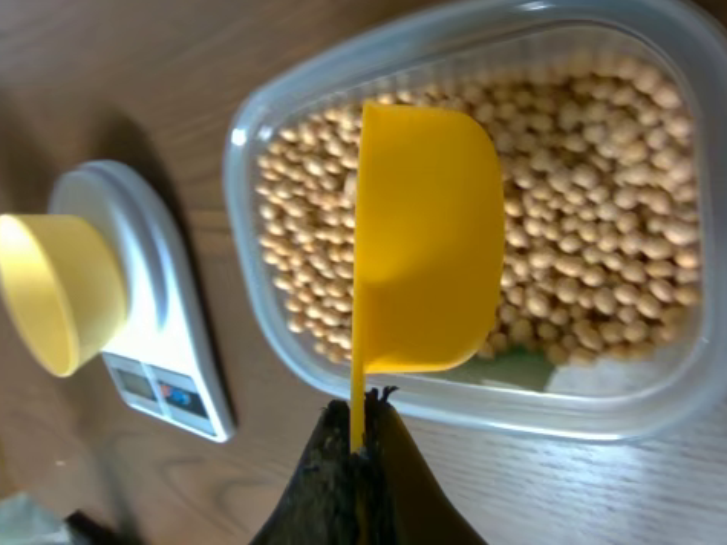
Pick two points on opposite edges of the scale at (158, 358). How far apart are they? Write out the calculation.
Real span ≈ 22.2 cm
Opposite edges: (92, 161), (190, 430)
Span in pixels = sqrt((190 - 92)^2 + (430 - 161)^2) = 286 px
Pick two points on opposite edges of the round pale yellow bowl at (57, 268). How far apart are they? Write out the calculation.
Real span ≈ 10.0 cm
Opposite edges: (30, 215), (94, 354)
Span in pixels = sqrt((94 - 30)^2 + (354 - 215)^2) = 153 px
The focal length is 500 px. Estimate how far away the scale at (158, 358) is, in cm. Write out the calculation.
Depth = focal length * real span / span in pixels = 500 * 22.2 / 286 = 38.8 cm
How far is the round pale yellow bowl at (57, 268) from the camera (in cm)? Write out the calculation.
Depth = focal length * real span / span in pixels = 500 * 10.0 / 153 = 32.7 cm
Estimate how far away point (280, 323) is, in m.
0.200
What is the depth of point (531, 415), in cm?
14.1
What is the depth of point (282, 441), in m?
0.353
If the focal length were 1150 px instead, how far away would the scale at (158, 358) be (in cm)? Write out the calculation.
Depth = focal length * real span / span in pixels = 1150 * 22.2 / 286 = 89.3 cm
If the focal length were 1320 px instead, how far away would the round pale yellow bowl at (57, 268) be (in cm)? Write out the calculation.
Depth = focal length * real span / span in pixels = 1320 * 10.0 / 153 = 86.3 cm
